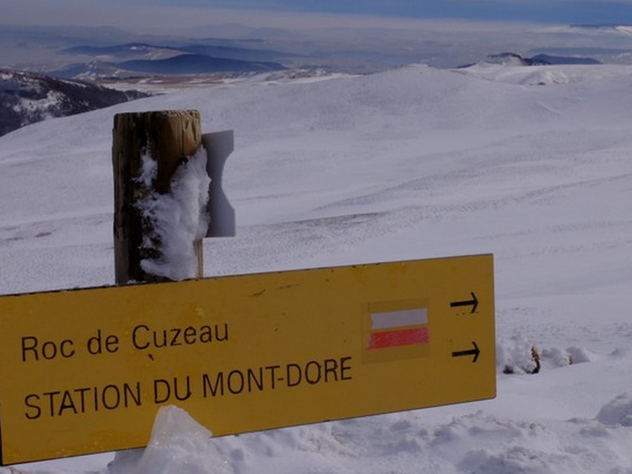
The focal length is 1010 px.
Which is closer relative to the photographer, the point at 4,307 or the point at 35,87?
the point at 4,307

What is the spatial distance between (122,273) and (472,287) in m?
0.95

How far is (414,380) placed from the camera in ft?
8.98

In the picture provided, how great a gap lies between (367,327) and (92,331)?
724 mm

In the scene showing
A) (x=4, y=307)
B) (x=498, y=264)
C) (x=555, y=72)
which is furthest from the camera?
(x=555, y=72)

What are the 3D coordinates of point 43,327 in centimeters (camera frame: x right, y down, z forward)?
(-64, 21, 238)

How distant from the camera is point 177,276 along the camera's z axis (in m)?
2.57

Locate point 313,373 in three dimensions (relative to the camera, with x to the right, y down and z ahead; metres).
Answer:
(-0.01, 0.36, 2.63)

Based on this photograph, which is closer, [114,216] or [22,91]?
[114,216]

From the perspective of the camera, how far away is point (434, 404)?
9.05 ft

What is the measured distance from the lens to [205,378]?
251 centimetres

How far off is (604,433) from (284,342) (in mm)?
2692

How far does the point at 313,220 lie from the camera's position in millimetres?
15709

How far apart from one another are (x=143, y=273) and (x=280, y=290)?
13.8 inches

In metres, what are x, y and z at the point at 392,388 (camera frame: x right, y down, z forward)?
(0.21, 0.41, 2.72)

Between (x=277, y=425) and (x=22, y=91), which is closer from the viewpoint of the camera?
(x=277, y=425)

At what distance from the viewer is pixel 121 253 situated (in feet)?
8.62

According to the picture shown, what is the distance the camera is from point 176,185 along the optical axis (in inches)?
102

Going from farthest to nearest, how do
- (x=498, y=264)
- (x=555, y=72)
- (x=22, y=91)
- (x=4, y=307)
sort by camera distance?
(x=555, y=72)
(x=22, y=91)
(x=498, y=264)
(x=4, y=307)

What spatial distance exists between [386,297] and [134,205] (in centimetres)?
71

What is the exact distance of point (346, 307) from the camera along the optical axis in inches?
105

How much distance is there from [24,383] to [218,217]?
0.65 metres

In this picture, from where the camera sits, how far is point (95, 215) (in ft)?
59.0
